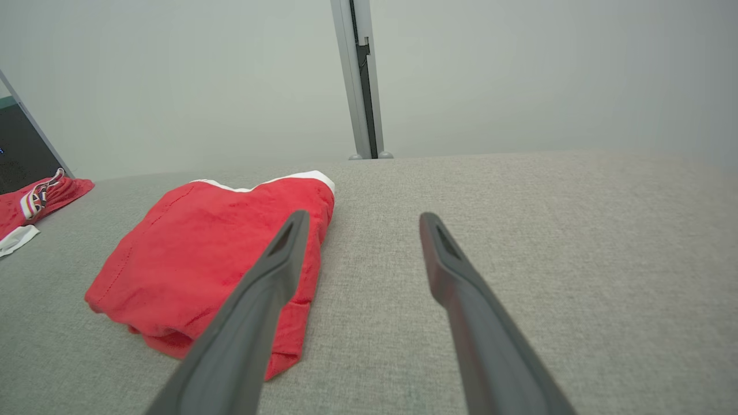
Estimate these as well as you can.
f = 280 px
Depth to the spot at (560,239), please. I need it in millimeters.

219mm.

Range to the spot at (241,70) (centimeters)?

63.8cm.

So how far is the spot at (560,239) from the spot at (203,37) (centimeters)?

75.9cm.

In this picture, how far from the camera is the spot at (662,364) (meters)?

0.138m.

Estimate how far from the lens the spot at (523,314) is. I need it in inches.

6.8in.

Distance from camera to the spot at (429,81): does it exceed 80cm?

No.

